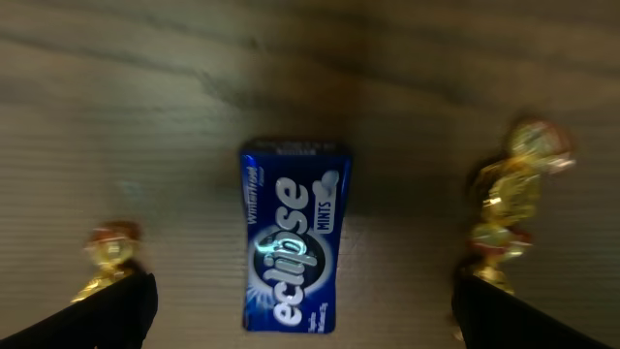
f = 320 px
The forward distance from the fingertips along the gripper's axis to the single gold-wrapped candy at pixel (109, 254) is 1.0 inches.
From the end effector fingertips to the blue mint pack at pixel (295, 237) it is 0.7 inches.
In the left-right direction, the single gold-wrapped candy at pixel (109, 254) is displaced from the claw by 3.3 inches to the left.
